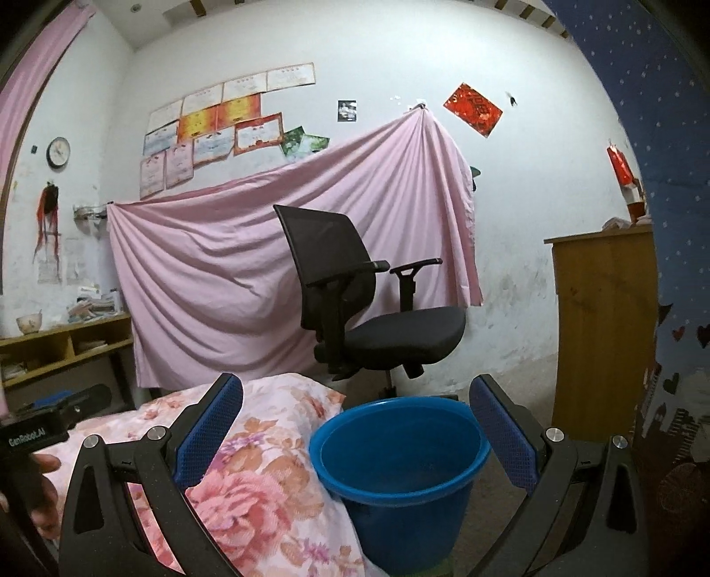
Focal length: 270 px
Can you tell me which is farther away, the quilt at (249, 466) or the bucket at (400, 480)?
Of the two, the quilt at (249, 466) and the bucket at (400, 480), the farther is the bucket.
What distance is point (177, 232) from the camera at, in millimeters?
Point (177, 232) lies at roughly 1135 mm from the camera.
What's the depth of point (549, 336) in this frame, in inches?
From the viewpoint of this photo, point (549, 336) is 53.7 in away.
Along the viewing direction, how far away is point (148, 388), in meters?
The distance from the camera to point (148, 388) is 1.215 m.
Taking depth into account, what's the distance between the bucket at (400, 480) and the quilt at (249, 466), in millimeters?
From the bucket at (400, 480) to the quilt at (249, 466) it is 367 mm.
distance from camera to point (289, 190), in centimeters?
The depth of point (289, 190) is 118.8 cm.
